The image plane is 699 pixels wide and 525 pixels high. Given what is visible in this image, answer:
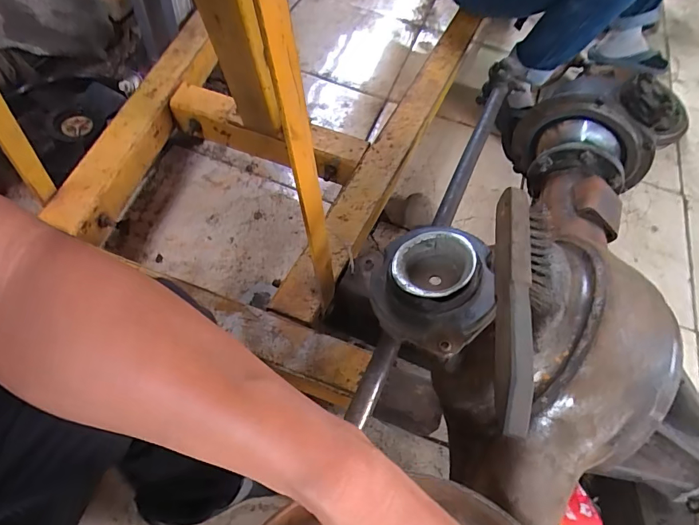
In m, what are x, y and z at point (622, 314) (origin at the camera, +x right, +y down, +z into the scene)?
(0.233, 0.045, 0.359)

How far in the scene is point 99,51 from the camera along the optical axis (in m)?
0.91

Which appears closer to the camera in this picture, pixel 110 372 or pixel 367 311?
pixel 110 372

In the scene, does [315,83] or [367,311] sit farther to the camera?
[315,83]

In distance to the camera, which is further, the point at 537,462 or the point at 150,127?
the point at 150,127

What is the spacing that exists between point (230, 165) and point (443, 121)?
0.53m

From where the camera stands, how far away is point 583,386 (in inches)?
13.75

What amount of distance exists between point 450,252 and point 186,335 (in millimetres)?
272

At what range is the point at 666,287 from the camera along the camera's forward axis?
0.86m

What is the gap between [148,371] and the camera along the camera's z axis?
20.9cm

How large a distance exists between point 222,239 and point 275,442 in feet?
2.21

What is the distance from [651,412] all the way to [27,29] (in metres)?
1.17

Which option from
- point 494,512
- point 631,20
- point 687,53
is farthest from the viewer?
point 687,53

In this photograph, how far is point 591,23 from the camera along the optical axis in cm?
74.1

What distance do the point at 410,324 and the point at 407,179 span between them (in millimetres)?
618

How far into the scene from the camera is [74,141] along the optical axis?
0.81 meters

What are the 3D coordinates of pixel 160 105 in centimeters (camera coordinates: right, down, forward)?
(-34.9, -28.9, 76.6)

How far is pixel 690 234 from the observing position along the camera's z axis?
0.93 m

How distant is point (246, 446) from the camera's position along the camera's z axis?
20.3 cm

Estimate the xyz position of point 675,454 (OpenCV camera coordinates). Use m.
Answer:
(0.334, 0.196, 0.431)

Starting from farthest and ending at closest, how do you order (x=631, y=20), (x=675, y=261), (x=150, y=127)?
(x=631, y=20) → (x=675, y=261) → (x=150, y=127)

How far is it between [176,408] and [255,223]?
0.67 metres

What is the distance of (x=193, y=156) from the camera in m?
0.90
